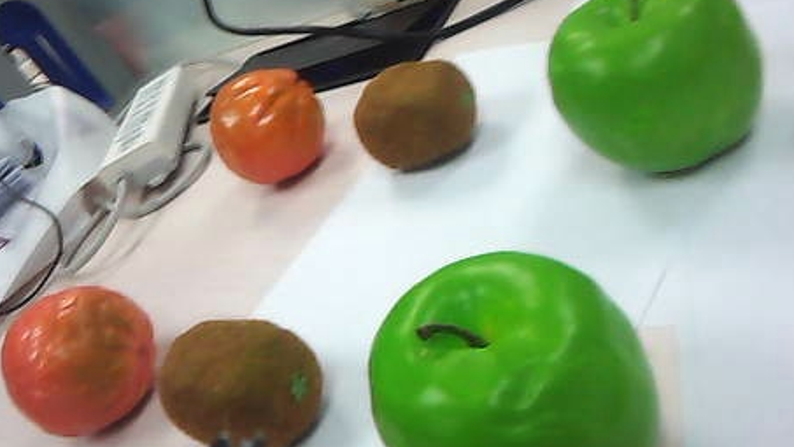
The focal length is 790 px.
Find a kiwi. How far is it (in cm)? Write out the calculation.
Location: (241, 379)
Endpoints: (161, 372), (319, 392)
Span in pixels = √((319 - 161)² + (392 - 372)²) = 159 px
True span ≈ 6.8 cm
Depth = focal length · true span / span in pixels = 790 · 6.8 / 159 = 33.8 cm
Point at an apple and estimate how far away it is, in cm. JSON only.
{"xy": [654, 63], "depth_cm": 30.5}
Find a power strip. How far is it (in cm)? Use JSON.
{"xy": [144, 155], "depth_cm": 64.0}
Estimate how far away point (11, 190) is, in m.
0.730
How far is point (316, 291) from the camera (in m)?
0.412
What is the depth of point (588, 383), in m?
0.206
